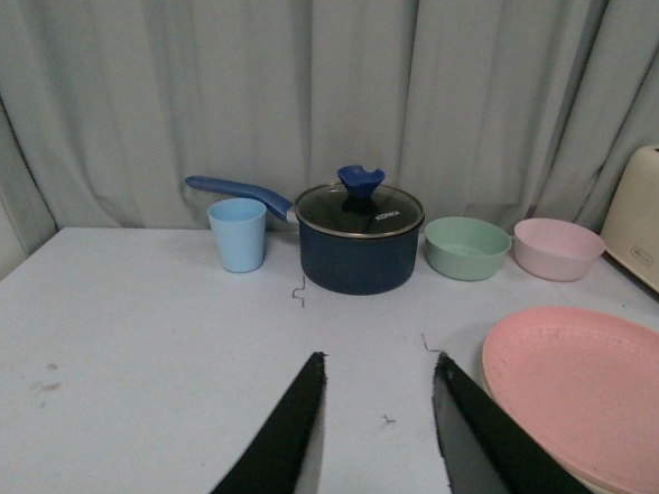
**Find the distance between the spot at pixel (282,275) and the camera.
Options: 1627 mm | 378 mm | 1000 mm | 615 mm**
615 mm

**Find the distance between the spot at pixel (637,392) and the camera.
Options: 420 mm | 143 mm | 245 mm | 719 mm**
420 mm

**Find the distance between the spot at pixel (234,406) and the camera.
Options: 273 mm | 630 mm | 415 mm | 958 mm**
415 mm

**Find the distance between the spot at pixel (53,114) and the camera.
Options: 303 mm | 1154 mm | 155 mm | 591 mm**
591 mm

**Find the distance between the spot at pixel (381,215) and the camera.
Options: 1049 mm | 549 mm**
549 mm

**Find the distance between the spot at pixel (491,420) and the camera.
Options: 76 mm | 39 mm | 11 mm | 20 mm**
76 mm

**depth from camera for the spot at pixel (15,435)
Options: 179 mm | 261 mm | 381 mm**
381 mm

